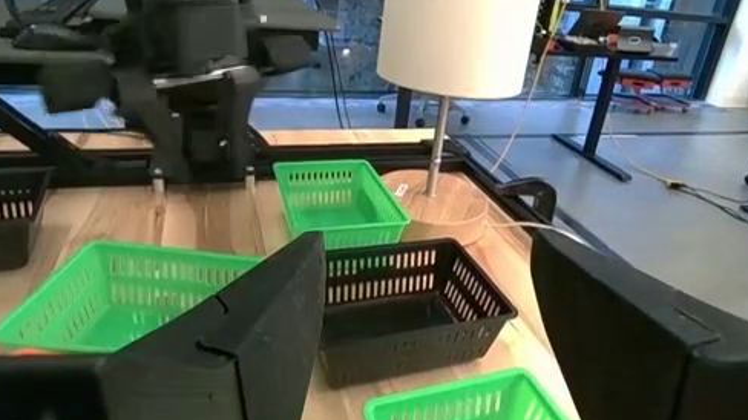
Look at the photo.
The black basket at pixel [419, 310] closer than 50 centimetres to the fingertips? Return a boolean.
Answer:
true
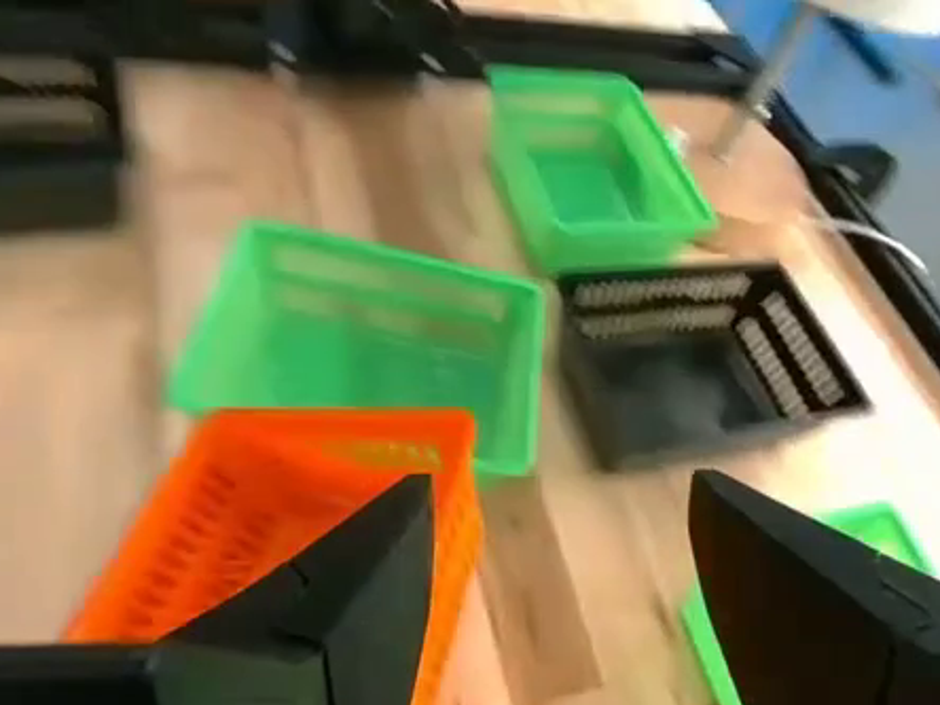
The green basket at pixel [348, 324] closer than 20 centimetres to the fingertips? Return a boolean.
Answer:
false
